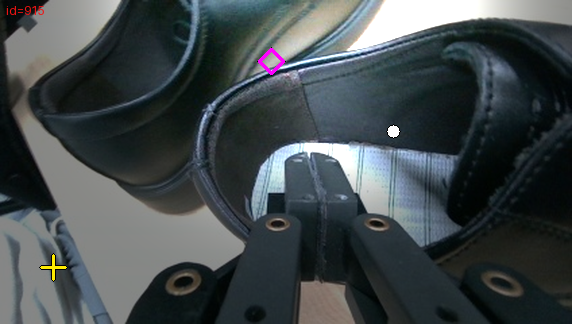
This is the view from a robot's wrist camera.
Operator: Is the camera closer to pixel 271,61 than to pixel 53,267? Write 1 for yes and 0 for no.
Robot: 1
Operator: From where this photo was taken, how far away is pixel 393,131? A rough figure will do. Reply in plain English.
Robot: The image puts pixel 393,131 at a depth of 16 cm.
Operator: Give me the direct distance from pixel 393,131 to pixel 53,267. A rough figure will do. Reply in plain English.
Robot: The distance of pixel 393,131 from pixel 53,267 is about 29 cm.
